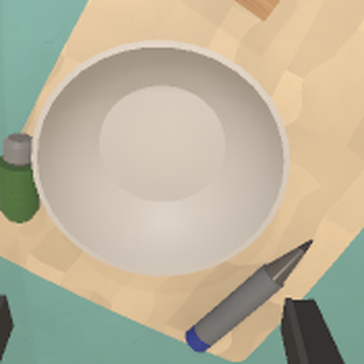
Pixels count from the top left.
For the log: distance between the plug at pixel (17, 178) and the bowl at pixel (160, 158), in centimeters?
I get 7.7 cm.
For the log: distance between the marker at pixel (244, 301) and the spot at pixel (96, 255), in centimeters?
I get 9.6 cm.
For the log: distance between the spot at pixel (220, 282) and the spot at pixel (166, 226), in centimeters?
I get 6.0 cm.
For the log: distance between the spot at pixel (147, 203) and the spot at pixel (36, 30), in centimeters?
I get 11.2 cm.
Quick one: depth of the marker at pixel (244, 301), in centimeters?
The marker at pixel (244, 301) sits about 30.4 cm away.
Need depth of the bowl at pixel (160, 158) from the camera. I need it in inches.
The bowl at pixel (160, 158) sits about 10.9 in away.
